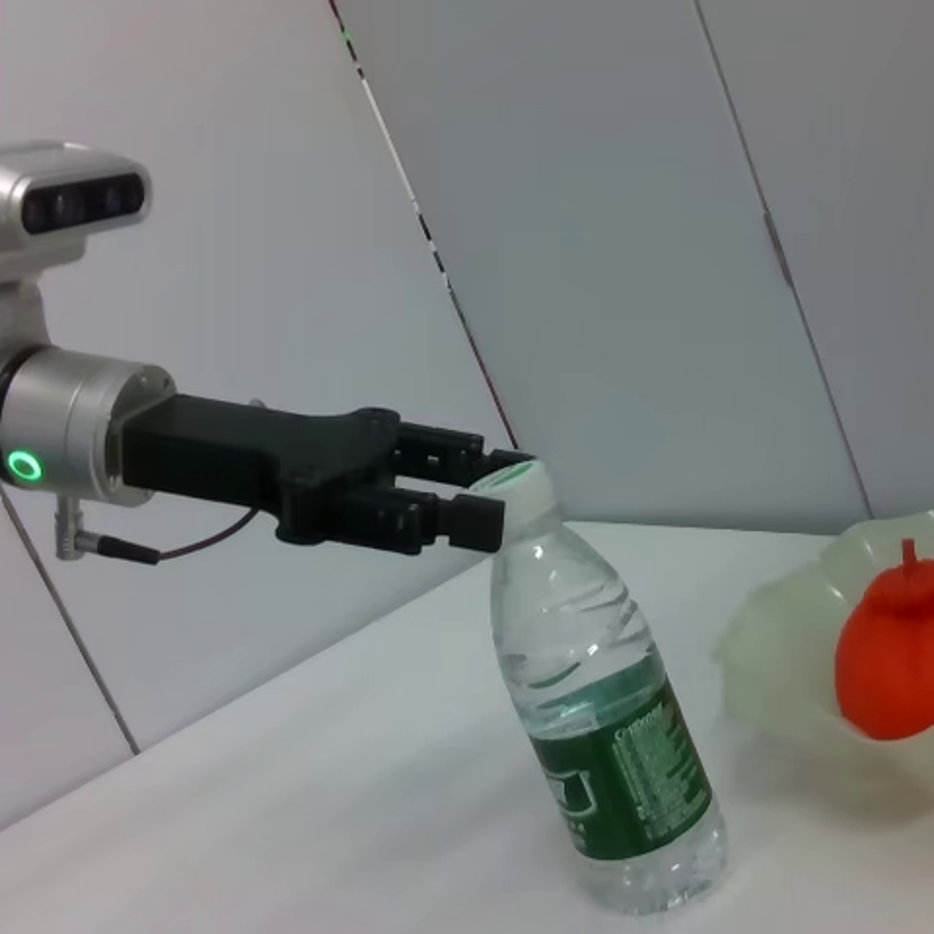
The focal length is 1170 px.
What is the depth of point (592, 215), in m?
0.840
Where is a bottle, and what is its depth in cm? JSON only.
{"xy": [606, 732], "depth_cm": 43.4}
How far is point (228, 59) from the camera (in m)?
0.929
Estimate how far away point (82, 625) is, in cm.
87.3
